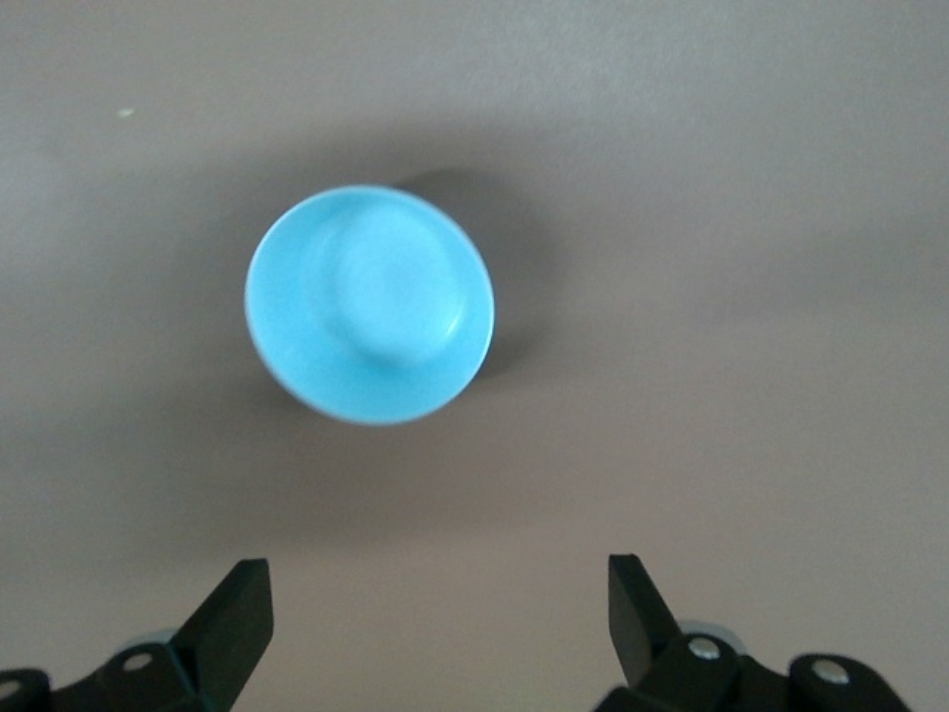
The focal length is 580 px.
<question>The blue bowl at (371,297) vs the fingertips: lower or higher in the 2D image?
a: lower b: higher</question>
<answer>b</answer>
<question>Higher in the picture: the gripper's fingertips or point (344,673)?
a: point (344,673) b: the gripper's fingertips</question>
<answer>b</answer>
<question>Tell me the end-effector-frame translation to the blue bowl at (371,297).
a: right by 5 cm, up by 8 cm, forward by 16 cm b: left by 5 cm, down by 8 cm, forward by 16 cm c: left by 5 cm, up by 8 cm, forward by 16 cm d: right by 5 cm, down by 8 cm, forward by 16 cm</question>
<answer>c</answer>
